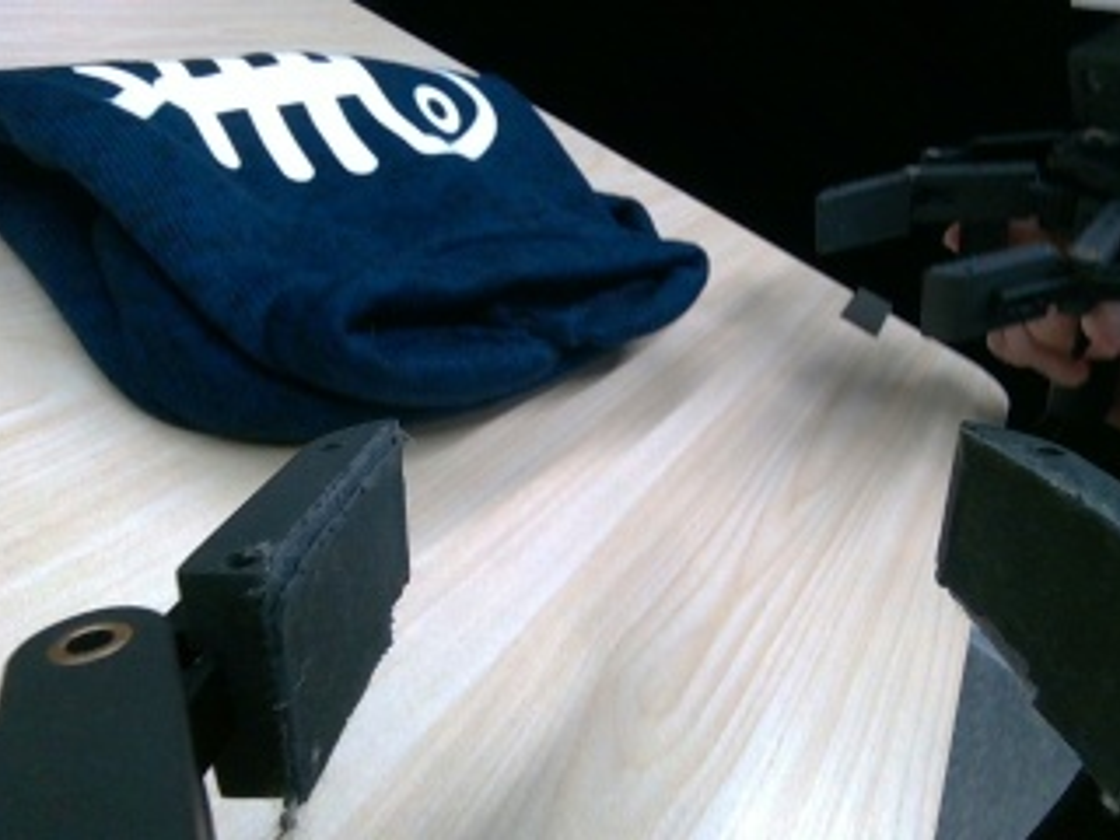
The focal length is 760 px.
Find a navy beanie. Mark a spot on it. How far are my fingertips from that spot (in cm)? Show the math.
Where the fingertips would meet: pixel (674, 470), depth ≈ 11.4 cm
Navy beanie: pixel (302, 246), depth ≈ 19.8 cm
Ahead = object depth − fingertip depth = 19.8 − 11.4 = 8.4 cm
Right of the fingertips ≈ -9.0 cm
Down from the fingertips ≈ -5.3 cm
Straight-line distance = √(ahead² + right² + down²) = √(8.4² + (-9.0)² + (-5.3)²) = 13.4 cm
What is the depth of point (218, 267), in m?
0.178
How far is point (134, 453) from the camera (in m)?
0.179
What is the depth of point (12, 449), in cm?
16.9
